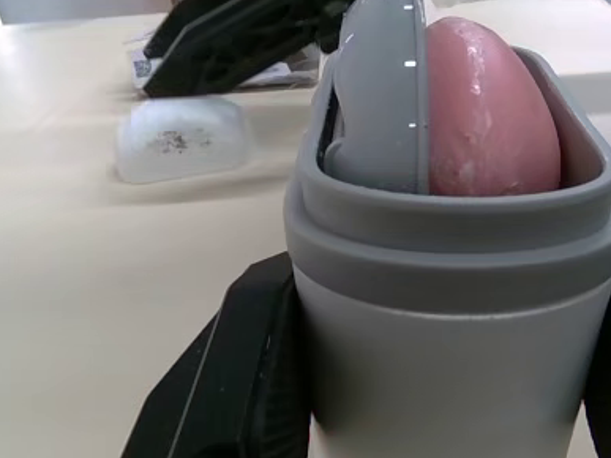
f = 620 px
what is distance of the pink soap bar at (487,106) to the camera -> 73 mm
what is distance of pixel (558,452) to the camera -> 82 mm
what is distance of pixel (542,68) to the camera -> 87 mm
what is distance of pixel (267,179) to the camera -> 281 mm
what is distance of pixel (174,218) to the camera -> 264 mm
